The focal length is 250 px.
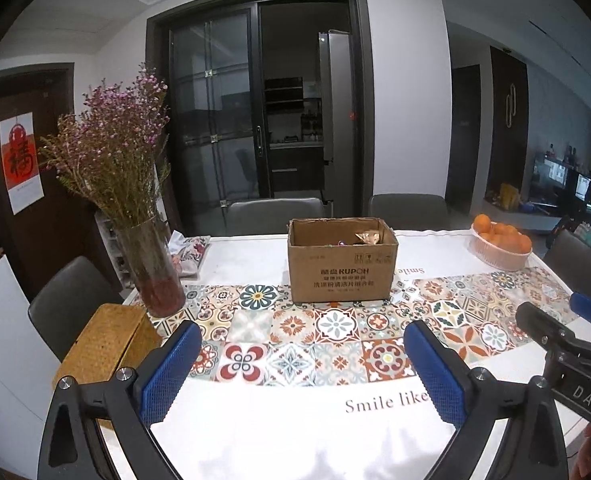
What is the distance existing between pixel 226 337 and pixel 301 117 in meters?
3.657

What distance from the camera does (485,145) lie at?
2126 mm

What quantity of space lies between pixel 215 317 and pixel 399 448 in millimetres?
468

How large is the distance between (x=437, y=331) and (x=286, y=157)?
3.319 metres

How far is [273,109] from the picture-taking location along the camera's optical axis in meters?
3.396

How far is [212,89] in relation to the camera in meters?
1.431

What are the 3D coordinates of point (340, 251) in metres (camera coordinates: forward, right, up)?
(0.489, 0.091, -0.023)

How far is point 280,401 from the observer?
1.132 ft

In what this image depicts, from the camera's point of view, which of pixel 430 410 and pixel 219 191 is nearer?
pixel 430 410

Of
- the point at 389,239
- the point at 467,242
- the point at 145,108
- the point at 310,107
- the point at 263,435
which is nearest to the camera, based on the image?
the point at 263,435

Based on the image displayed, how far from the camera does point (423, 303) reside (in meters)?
0.524

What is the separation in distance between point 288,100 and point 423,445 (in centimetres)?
383.4

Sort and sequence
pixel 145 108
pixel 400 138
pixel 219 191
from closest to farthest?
1. pixel 145 108
2. pixel 400 138
3. pixel 219 191

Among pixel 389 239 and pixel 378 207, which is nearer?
pixel 389 239

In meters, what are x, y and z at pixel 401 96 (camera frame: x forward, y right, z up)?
(1.306, 0.683, 0.954)

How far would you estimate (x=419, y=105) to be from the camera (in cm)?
131.8

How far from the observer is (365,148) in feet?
4.921

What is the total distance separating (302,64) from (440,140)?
2.551m

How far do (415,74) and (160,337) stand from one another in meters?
1.876

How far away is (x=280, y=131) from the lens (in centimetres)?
356.6

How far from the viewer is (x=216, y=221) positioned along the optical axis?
193.0cm

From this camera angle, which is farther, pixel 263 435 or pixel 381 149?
pixel 381 149

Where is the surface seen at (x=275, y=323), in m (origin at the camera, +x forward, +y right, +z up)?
(0.513, -0.044, -0.180)
